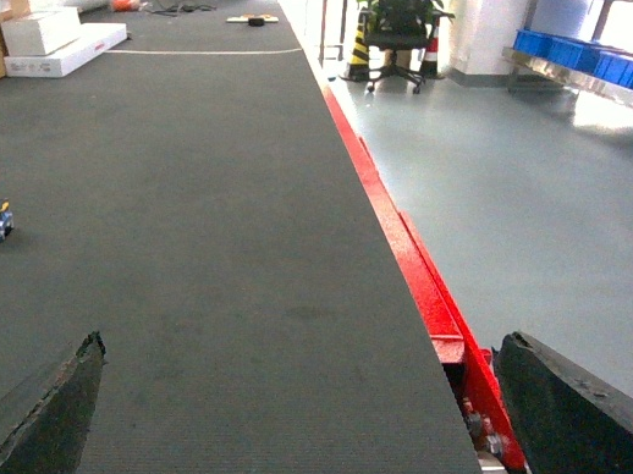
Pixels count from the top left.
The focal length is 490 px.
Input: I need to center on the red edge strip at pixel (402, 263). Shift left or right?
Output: Looks like right.
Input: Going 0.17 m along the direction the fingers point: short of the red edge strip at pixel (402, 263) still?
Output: Yes
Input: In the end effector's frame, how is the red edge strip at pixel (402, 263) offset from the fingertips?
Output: It's 0.145 m to the right, 0.213 m down and 0.359 m forward.
